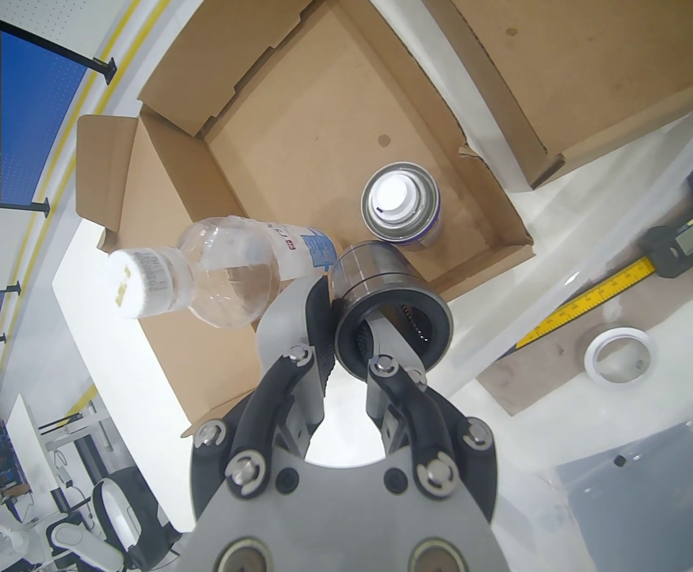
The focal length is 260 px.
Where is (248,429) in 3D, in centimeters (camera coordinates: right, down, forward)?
(-2.6, 3.6, 7.0)

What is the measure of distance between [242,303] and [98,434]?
3.110 meters

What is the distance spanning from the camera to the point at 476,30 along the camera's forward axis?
0.187 meters

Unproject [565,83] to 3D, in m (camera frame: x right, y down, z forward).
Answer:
(0.165, -0.158, 0.172)

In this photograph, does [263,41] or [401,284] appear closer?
[401,284]

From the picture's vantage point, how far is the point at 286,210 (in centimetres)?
27.4

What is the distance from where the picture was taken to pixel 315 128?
9.76 inches

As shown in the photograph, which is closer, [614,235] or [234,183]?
[614,235]

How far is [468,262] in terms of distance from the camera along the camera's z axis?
0.213 m

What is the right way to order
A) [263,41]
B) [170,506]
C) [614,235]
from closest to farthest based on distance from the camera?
[614,235] → [263,41] → [170,506]

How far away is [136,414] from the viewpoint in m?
0.463

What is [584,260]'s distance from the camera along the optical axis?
0.615ft

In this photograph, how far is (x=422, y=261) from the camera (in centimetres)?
23.1

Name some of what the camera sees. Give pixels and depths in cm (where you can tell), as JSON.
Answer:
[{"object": "metal cylindrical bearing", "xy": [390, 310]}, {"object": "clear plastic bottle", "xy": [227, 275]}, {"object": "spray can", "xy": [402, 210], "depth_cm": 12.8}]

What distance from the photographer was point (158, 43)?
1.356 meters

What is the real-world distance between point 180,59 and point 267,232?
0.221m

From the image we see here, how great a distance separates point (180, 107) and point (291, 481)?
1.154 feet

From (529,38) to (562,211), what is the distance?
13.4 centimetres
